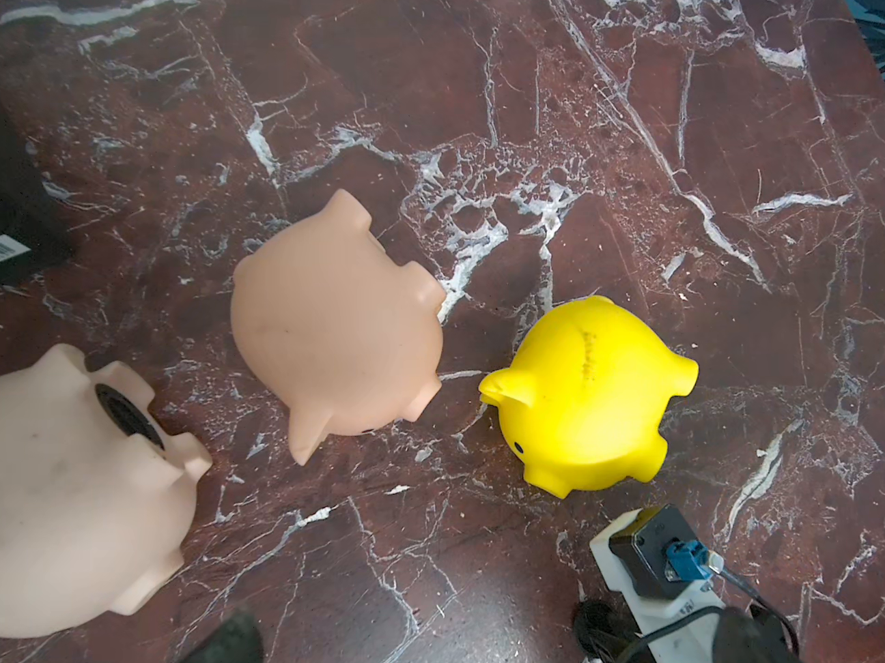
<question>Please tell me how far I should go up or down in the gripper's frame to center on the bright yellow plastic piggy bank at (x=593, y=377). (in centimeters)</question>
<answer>3.1 cm down</answer>
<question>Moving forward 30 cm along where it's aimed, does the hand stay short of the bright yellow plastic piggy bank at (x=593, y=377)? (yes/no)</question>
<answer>no</answer>
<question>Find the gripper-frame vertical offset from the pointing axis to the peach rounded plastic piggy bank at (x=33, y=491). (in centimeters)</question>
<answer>3.6 cm down</answer>
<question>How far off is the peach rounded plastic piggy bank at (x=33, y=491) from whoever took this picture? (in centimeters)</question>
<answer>~18.3 cm</answer>
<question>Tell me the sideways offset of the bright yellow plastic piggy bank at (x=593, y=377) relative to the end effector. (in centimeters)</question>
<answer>6.0 cm to the right</answer>
